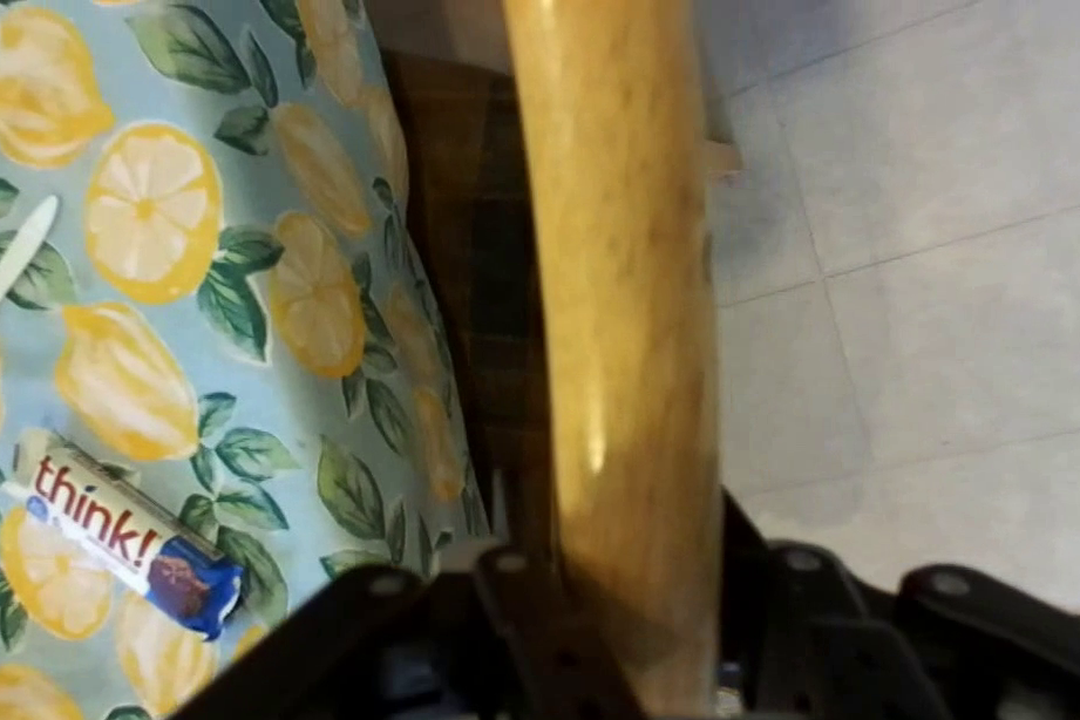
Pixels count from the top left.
Q: How wide should I open the fingers to get around the wrapped bar? Give it in inches. Number only. Don't guess: give "missing" if it isn't shown.
A: 1.5
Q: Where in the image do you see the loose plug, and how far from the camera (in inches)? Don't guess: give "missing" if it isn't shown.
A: missing
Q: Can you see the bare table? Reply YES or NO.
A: NO
